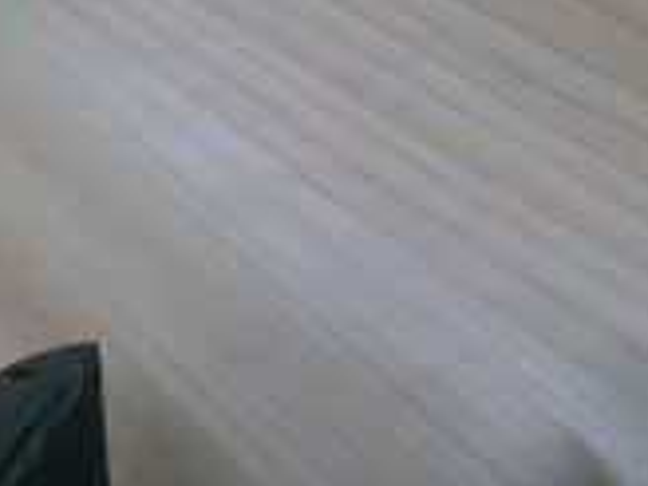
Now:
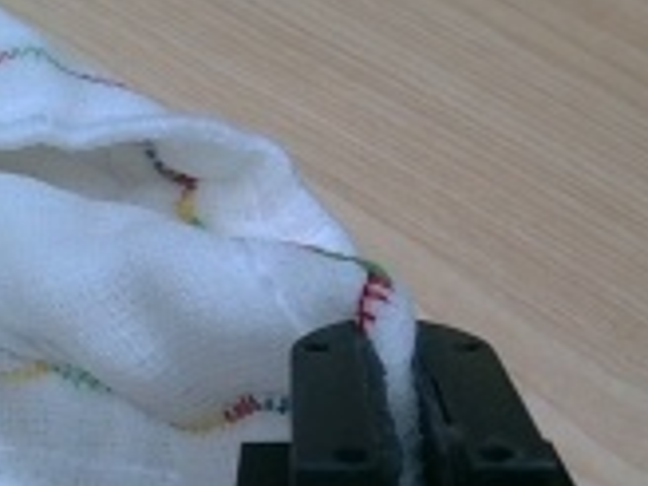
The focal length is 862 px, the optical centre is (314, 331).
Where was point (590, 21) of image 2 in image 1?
out of view
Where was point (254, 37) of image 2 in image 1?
out of view
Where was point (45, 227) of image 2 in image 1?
out of view
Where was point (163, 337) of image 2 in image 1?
out of view
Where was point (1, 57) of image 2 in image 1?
out of view
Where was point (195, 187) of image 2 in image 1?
out of view
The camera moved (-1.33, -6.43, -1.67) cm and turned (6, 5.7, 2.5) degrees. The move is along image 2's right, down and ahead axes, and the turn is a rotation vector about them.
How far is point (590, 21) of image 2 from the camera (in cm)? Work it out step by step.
Same point in image 1: out of view, so can't triangulate
Estimated depth: about 24.0 cm
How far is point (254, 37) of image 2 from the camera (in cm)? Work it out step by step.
Same point in image 1: out of view, so can't triangulate
Estimated depth: about 22.1 cm
